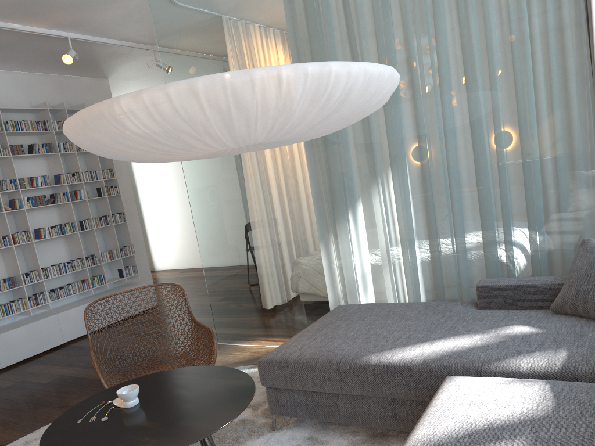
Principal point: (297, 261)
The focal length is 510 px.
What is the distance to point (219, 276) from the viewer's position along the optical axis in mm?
4173

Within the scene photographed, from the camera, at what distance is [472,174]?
2986 mm

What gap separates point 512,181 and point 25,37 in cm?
405

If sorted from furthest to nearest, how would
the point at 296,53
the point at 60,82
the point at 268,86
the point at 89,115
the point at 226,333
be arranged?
the point at 60,82, the point at 226,333, the point at 296,53, the point at 89,115, the point at 268,86

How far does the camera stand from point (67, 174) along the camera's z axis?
17.9 feet

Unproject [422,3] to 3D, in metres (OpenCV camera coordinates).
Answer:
(0.71, -1.47, 2.91)

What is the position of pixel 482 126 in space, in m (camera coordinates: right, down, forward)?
(1.04, -0.76, 2.90)

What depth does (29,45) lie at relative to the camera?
14.9 ft

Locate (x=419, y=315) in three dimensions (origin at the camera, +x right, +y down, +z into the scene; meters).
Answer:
(0.66, 0.29, 2.79)

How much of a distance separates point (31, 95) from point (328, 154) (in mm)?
3728

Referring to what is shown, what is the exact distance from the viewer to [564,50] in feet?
8.59

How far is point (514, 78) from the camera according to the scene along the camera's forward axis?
2.76 m

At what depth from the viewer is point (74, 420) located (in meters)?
2.09

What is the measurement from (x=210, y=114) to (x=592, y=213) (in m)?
2.13

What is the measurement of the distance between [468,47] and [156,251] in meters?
7.33

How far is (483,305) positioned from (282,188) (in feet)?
5.33

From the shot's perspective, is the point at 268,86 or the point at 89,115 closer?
the point at 268,86

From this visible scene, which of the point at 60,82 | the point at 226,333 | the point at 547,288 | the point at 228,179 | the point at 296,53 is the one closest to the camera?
the point at 547,288

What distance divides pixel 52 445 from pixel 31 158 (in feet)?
14.1

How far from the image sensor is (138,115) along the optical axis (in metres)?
1.71

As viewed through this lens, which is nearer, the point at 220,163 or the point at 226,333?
the point at 220,163

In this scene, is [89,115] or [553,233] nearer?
[89,115]

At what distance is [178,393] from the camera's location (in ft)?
7.18
